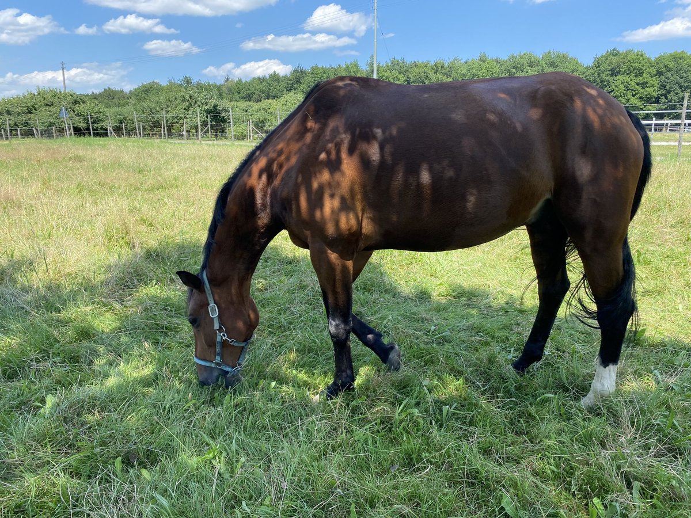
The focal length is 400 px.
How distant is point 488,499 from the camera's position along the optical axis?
200 cm

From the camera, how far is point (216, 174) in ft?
35.5

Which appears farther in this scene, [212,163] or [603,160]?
[212,163]

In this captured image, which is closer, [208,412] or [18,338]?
[208,412]

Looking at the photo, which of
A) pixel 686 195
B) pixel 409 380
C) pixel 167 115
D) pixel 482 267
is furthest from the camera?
pixel 167 115

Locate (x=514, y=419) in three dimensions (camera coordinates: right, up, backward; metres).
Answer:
(1.09, -1.03, -2.59)

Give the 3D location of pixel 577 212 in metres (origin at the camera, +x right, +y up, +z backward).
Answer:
(1.42, 0.28, -2.47)

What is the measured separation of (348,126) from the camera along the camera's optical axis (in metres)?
2.57

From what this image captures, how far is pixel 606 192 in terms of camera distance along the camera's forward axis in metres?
2.40

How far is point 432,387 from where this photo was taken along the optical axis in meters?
2.95

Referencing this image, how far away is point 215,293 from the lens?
9.34ft

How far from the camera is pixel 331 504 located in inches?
78.2

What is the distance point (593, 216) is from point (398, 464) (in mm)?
1854

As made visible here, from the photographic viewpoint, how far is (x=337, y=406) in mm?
2678

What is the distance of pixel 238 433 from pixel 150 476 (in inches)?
19.9

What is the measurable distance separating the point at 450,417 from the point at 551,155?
176cm

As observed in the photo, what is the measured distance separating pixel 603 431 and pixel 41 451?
324 cm

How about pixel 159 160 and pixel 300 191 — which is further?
pixel 159 160

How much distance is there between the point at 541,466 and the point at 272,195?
2230 mm

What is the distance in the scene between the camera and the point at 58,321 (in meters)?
3.88

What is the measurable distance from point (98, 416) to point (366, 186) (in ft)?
7.43

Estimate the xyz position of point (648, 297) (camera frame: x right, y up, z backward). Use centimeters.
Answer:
(322, -41, -429)

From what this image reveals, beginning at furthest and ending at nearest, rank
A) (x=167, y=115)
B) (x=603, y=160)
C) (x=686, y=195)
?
(x=167, y=115), (x=686, y=195), (x=603, y=160)
